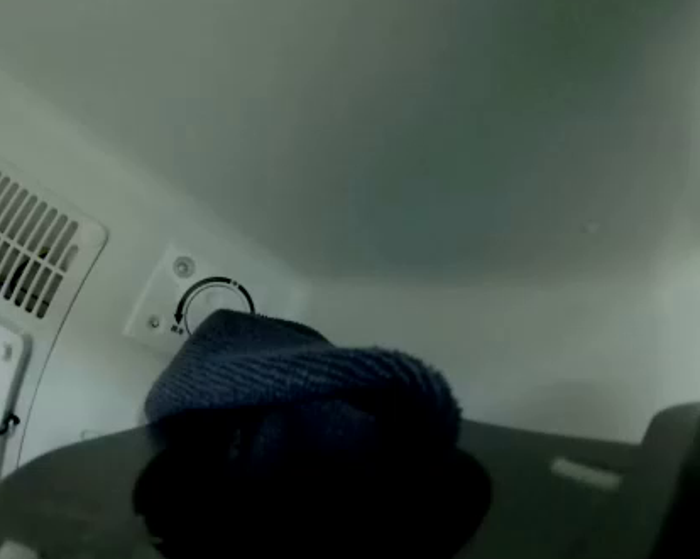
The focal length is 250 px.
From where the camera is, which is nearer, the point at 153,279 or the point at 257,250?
the point at 153,279

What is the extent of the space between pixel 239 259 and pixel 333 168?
0.082 metres

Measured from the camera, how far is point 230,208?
109 millimetres

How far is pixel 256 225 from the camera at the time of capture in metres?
0.118

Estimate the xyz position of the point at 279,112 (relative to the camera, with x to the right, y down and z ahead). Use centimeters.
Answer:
(-1.8, -4.7, 6.2)

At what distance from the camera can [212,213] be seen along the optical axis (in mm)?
114

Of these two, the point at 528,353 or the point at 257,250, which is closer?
the point at 528,353

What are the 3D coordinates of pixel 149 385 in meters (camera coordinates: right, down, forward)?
(-0.094, 0.053, 0.095)

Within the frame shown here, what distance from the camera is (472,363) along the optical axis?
0.090m

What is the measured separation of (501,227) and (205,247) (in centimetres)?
13.0

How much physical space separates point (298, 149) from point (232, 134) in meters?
0.024

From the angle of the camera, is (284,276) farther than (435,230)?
Yes

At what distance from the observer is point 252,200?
0.335 ft

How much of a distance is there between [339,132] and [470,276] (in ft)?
0.245

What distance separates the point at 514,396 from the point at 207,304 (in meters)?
0.138

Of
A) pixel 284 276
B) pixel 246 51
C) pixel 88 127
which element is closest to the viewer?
pixel 246 51

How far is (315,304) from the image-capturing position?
0.503ft

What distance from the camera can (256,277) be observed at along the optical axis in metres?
0.139

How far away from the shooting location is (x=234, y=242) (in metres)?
0.128

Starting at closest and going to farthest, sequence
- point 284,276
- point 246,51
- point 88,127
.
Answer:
point 246,51 < point 88,127 < point 284,276

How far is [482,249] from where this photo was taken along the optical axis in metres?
0.091

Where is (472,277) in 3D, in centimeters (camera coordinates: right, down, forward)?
(5.0, 0.0, 10.2)

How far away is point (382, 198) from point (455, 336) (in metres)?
0.060
